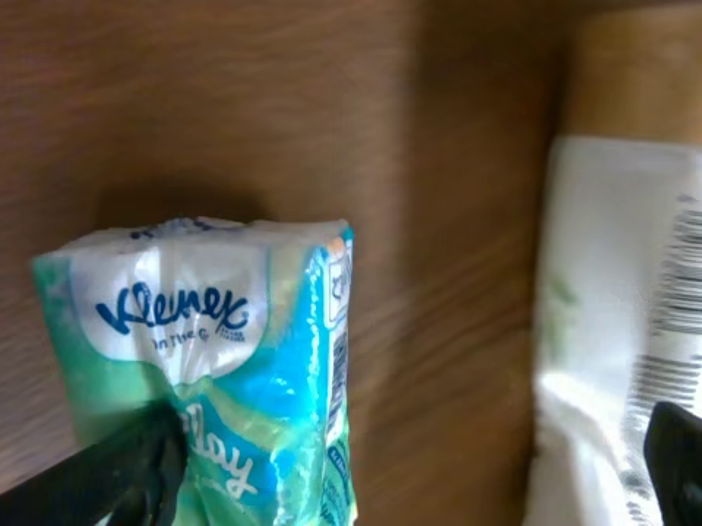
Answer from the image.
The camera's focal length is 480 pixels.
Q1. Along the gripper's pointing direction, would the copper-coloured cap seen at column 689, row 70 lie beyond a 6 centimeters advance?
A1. no

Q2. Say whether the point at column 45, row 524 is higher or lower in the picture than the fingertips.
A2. lower

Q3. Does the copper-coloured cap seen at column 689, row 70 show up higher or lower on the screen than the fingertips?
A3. higher

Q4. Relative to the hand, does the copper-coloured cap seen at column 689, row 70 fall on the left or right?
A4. right

